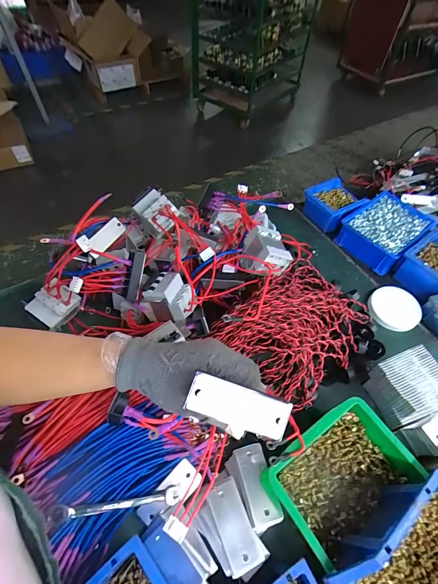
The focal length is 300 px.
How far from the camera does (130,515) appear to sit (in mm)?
390

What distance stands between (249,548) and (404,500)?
19.3 centimetres

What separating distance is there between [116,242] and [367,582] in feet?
1.847

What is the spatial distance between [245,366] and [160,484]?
260 mm

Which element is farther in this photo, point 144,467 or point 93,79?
point 93,79

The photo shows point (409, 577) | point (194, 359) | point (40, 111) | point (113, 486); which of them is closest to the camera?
point (194, 359)

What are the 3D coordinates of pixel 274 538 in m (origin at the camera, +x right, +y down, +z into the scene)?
(0.075, 0.332, 0.387)

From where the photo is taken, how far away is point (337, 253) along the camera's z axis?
70.3 centimetres

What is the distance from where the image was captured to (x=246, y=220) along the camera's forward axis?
0.611 meters

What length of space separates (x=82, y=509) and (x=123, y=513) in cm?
5.3

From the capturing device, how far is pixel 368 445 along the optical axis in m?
0.425

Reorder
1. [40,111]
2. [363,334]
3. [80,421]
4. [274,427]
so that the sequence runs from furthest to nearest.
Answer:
1. [40,111]
2. [363,334]
3. [80,421]
4. [274,427]

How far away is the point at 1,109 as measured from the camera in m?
1.808

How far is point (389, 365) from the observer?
0.448 metres

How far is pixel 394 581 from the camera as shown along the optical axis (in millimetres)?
303

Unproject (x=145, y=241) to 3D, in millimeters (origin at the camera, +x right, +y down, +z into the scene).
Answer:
(-152, -104, 620)

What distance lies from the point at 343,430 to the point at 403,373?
0.128 metres

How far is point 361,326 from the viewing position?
0.528m

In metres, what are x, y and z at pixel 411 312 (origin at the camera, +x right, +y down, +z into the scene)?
(0.392, 0.041, 0.592)

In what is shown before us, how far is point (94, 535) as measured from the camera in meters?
0.368

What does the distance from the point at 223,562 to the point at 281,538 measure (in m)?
0.086

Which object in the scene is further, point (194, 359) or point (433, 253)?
point (433, 253)

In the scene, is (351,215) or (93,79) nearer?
(351,215)
